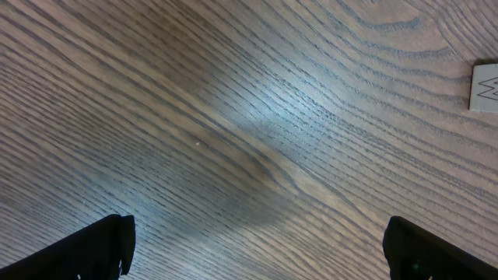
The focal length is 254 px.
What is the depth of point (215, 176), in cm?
16.1
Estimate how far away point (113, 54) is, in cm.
14.0
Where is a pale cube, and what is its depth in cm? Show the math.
Position in the image: (484, 87)
Endpoints: (483, 64), (483, 111)
Size in the image = 111 − 64 = 47 px
Real size ≈ 3.1 cm
Distance from the camera = focal length × real size ÷ size in the image = 254 × 3.1 ÷ 47 = 16.8 cm
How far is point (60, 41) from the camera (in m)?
0.14
